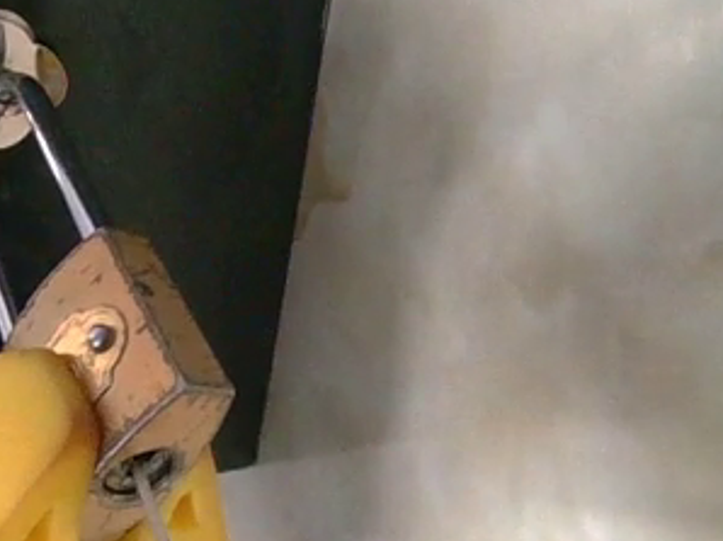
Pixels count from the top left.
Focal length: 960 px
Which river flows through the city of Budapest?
The Danube flows through Budapest.
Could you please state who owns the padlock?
The photo does not reveal that.
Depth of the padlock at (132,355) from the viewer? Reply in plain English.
10.3 cm or so.
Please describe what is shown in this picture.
The picture shows a worn, brownish padlock with a metal shackle, next to yellow gripper fingers, in front of a dark panel and a mottled grey surface.
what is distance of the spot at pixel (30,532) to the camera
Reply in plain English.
Roughly 9.5 cm from the viewpoint.
